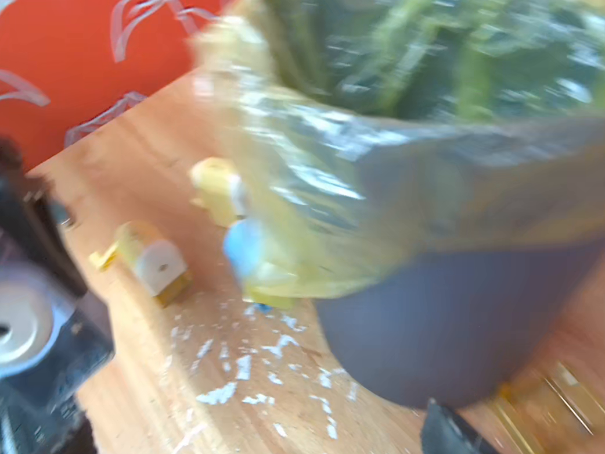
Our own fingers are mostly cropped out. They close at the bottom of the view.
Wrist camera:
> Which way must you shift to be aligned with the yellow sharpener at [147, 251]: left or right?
left
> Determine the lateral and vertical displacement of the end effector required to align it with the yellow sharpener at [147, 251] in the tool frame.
11.5 cm left, 12.8 cm down
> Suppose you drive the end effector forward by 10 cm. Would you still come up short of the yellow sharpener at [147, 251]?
yes
